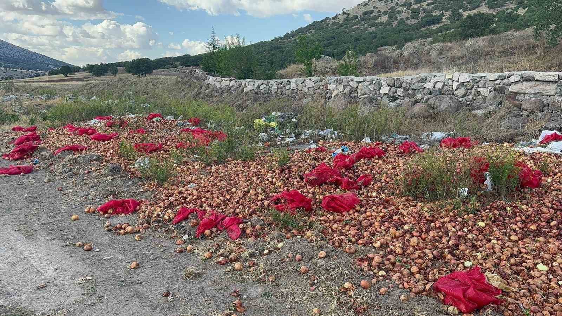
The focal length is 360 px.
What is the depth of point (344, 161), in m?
5.266
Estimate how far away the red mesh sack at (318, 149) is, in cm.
647.3
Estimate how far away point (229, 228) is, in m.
3.879
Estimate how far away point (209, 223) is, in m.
3.918
